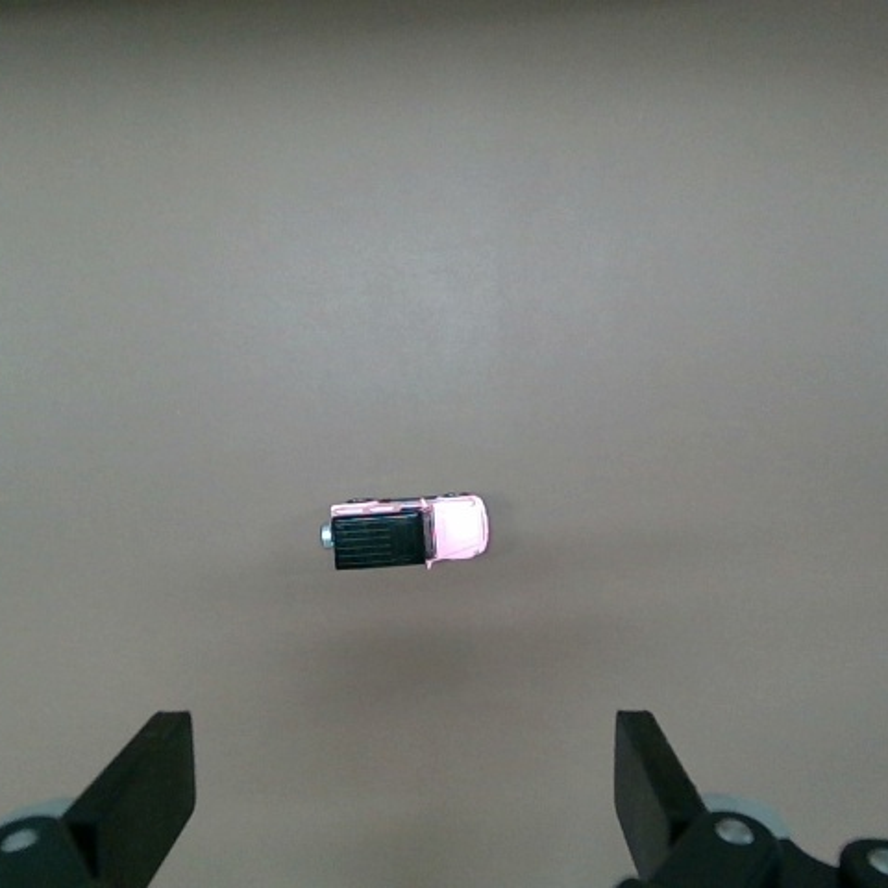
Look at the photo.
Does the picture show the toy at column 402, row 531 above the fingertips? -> Yes.
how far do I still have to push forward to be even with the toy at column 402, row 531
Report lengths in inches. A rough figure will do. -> The toy at column 402, row 531 is 16 inches ahead.
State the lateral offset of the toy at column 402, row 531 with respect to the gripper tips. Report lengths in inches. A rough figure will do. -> It comes to 1 inch left.
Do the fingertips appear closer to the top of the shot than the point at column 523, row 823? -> Yes.
